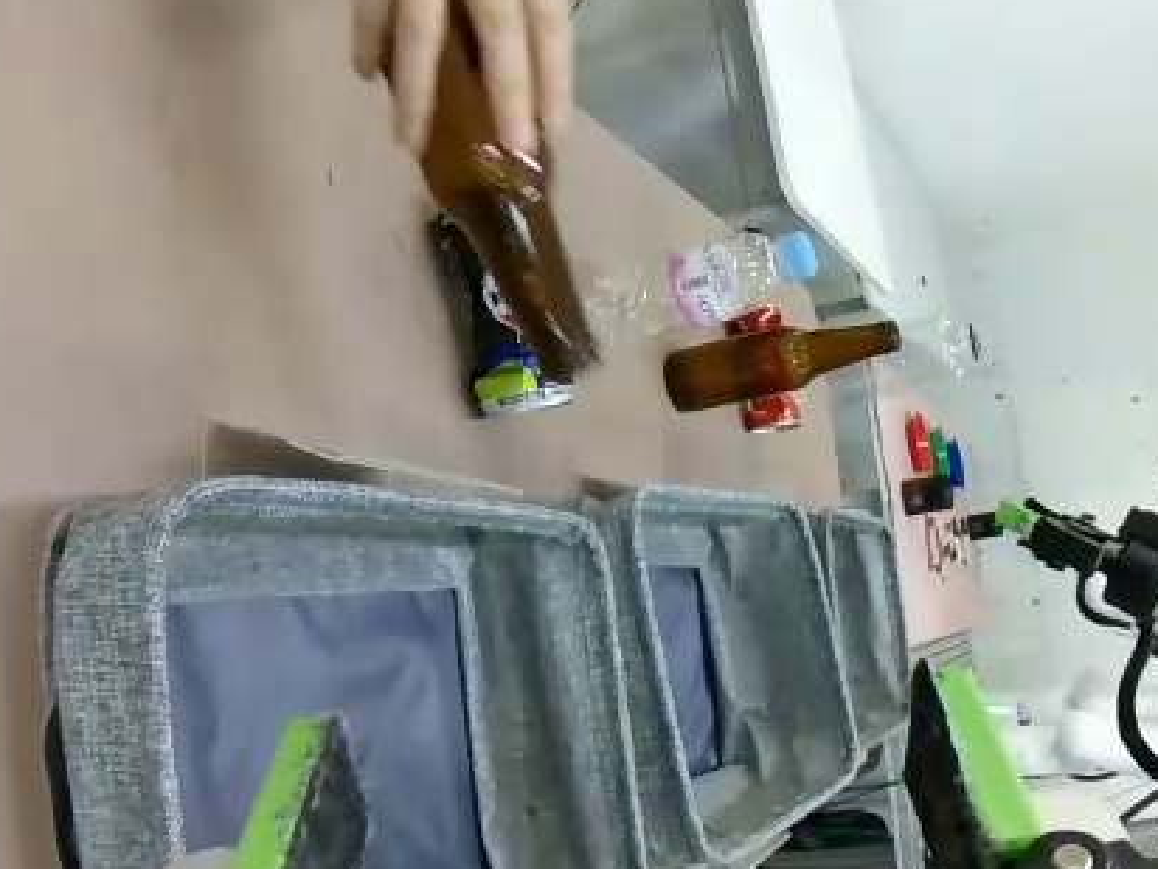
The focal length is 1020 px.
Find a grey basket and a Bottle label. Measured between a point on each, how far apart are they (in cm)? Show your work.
Grey basket: pixel (788, 757), depth: about 77.5 cm
Bottle label: pixel (706, 277), depth: about 68.4 cm
Offset across the image: about 37.0 cm
Depth offset = 77.5 - 68.4 = 9.1 cm
Distance = sqrt(offset across the image^2 + depth offset^2) = sqrt(37.0^2 + 9.1^2) = 38.1 cm
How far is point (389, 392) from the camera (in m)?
0.525
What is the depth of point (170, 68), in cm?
41.8
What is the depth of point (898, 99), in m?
2.735
